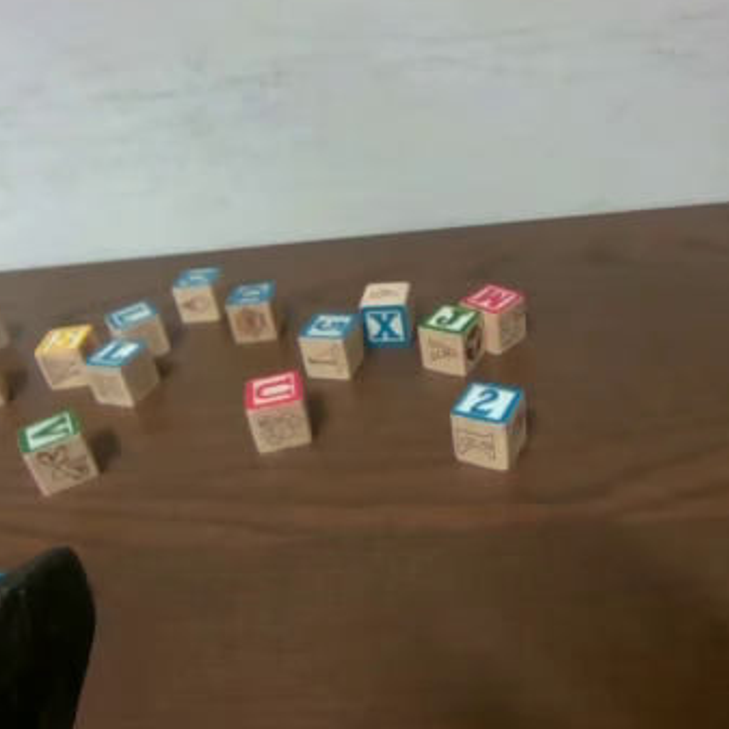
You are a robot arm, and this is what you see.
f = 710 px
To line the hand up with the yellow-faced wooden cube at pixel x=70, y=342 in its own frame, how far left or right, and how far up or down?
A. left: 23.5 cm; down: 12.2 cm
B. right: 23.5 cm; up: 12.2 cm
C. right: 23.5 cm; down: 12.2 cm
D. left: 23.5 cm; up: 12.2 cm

A

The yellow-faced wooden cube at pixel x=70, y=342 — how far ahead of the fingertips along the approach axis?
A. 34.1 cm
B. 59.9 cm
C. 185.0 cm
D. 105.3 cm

A

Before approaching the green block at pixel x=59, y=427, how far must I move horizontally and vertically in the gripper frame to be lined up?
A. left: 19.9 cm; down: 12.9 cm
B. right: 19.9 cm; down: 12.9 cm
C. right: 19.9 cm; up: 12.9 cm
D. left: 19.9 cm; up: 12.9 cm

A

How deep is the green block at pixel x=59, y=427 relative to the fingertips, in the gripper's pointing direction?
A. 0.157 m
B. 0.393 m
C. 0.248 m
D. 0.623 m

C

